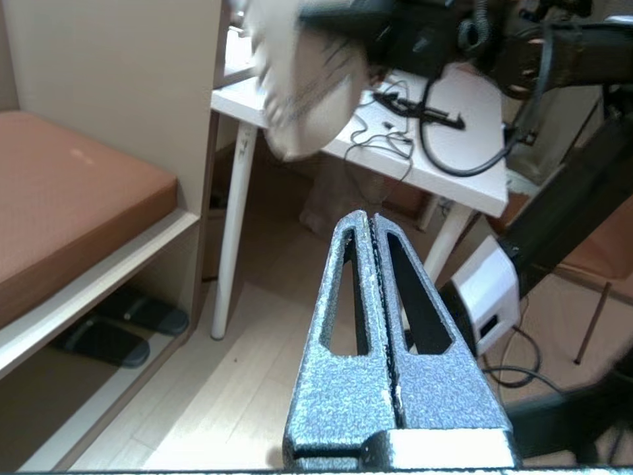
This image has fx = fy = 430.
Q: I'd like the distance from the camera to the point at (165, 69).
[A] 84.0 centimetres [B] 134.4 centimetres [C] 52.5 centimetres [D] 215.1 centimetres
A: [A]
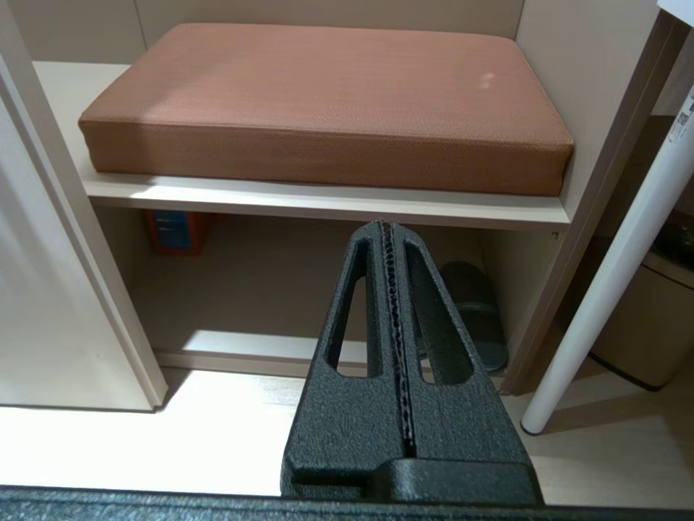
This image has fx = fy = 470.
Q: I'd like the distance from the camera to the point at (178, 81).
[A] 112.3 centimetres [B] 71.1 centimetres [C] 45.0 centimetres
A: [B]
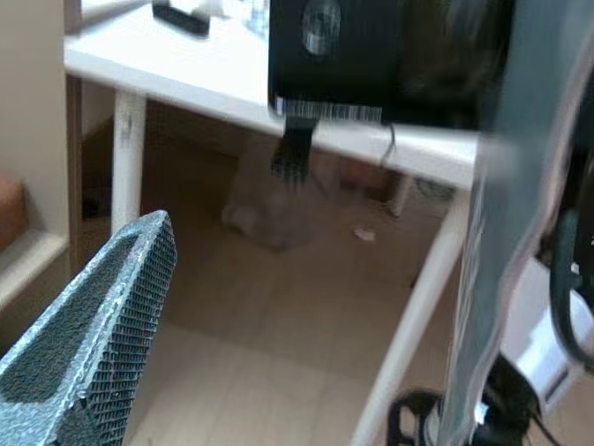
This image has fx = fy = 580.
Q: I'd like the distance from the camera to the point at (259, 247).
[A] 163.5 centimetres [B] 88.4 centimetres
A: [A]
